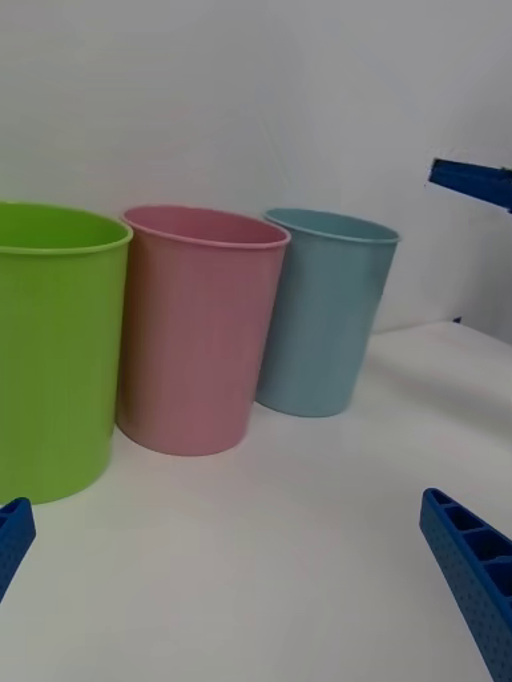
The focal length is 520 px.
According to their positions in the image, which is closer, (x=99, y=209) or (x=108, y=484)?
(x=108, y=484)

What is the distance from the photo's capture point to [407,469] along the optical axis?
55.2cm

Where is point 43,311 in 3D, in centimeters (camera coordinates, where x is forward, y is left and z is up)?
(36.7, 15.2, 2.1)

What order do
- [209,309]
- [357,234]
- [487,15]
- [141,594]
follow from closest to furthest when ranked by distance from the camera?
[141,594] < [209,309] < [357,234] < [487,15]

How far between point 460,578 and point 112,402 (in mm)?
380

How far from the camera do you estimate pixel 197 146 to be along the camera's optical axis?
1.939 ft

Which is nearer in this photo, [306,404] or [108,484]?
[108,484]

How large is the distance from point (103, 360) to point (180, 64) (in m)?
0.33

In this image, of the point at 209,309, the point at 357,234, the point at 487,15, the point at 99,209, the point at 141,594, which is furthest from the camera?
the point at 487,15

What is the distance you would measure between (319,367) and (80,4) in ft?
1.40

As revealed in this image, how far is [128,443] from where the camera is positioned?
1.739 ft

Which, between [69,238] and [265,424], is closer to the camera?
[69,238]

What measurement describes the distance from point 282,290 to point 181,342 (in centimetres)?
15.8

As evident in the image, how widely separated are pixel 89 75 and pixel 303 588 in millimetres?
488

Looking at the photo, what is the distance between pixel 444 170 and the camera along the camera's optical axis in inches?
21.11

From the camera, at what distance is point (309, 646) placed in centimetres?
34.2

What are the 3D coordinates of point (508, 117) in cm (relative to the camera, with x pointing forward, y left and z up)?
(95.7, -44.7, 39.6)

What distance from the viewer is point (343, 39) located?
0.66 m

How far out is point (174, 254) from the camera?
0.44 m

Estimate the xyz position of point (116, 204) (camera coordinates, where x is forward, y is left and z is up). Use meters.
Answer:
(0.556, 0.149, 0.146)

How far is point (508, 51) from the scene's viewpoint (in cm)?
88.3

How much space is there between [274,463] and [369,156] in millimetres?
483

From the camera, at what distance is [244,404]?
21.09 inches
